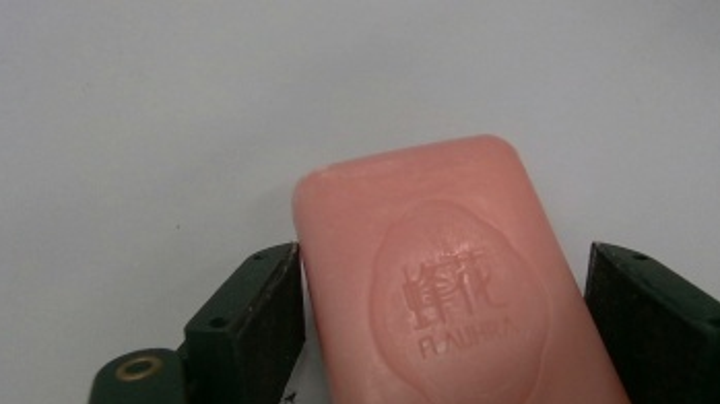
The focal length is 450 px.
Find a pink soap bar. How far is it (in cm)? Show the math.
Location: (479, 398)
Opposite edges: (325, 359), (584, 306)
Size in pixels = sqrt((584 - 325)^2 + (359 - 306)^2) = 264 px
Physical size ≈ 5.0 cm
Depth = focal length * physical size / size in pixels = 450 * 5.0 / 264 = 8.5 cm
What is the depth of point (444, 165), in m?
0.097
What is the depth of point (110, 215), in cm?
12.0
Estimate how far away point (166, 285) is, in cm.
11.3
